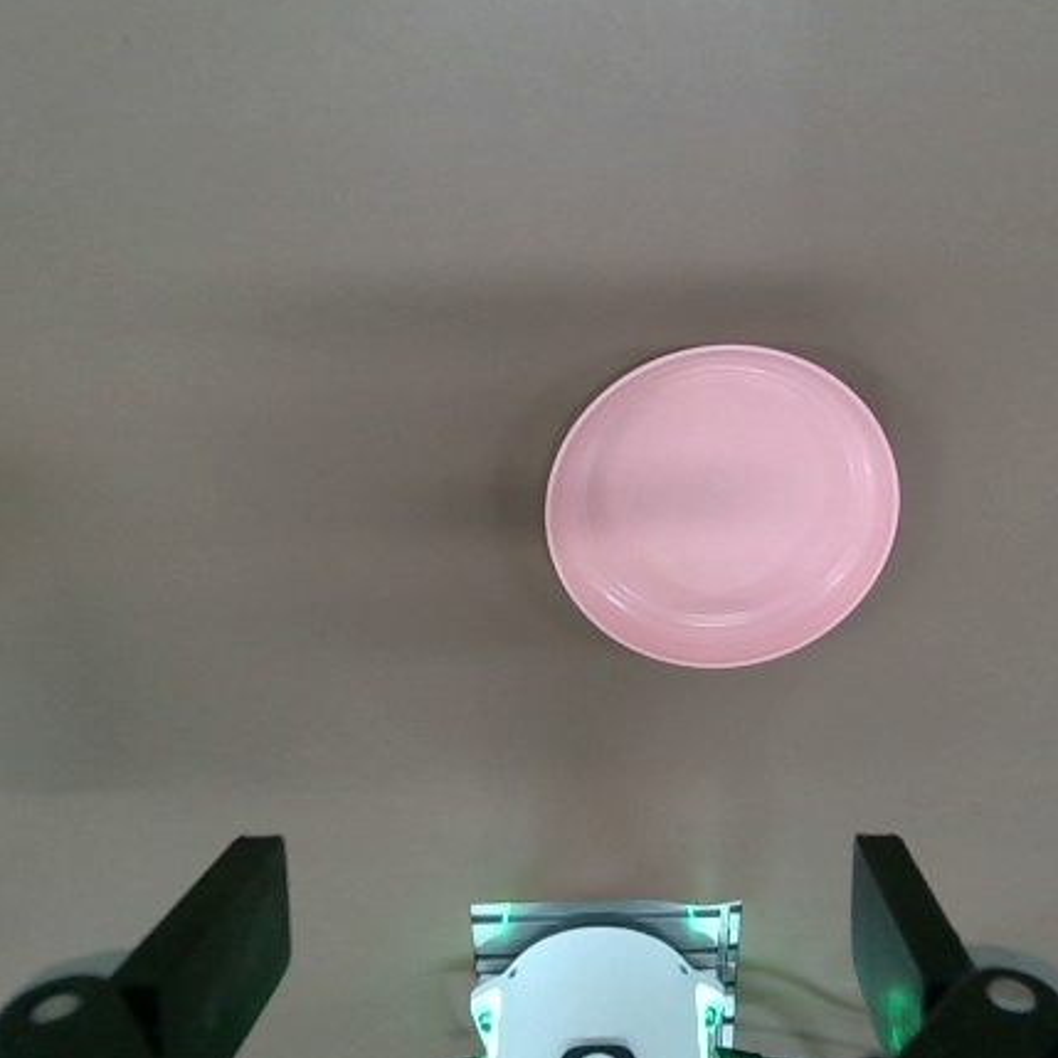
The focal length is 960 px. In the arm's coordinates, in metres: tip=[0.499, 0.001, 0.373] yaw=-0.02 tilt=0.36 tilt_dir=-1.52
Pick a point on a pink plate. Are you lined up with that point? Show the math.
Pink plate: at (721, 509)
Going straight down, the gripper lands at: (592, 304)
Error right in the image ~ 0.070 m
Error up in the image ~ -0.121 m
Image right, in the arm's axes = (cos(yaw), sin(yaw)) = (cos(-0.02), sin(-0.02)) = (1.000, -0.020)
Image up, in the arm's axes = (-sin(yaw), cos(yaw)) = (0.020, 1.000)
Move = error right * image right + error up * image up = 0.070 * (1.000, -0.020) + (-0.121) * (0.020, 1.000) = (0.068, -0.122) m
Goal = tip + move = (0.499, 0.001) + (0.068, -0.122) = (0.567, -0.121) m
Distance to move = sqrt(0.068**2 + (-0.122)**2) = 0.140 m
Lined up (within 0.02 m)? 0.140 >= 0.02, so no
